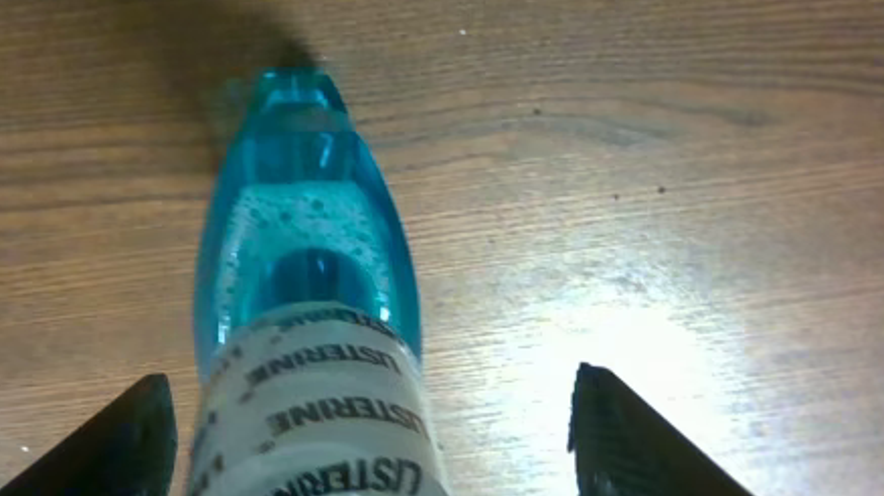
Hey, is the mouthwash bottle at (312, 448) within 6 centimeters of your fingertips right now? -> yes
